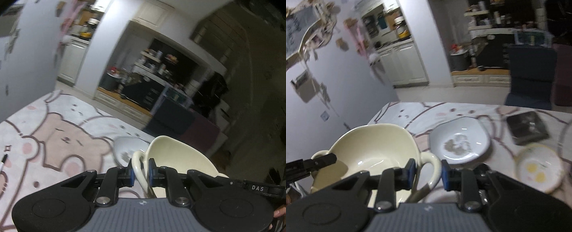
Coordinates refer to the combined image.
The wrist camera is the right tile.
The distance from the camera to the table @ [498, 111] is 1.8 feet.
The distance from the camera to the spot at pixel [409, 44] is 7.3 feet.
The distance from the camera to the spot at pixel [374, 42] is 9.9 feet.
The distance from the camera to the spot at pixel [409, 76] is 9.0 feet.
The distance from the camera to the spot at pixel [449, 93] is 7.4 feet.
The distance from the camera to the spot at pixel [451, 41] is 7.2 feet.
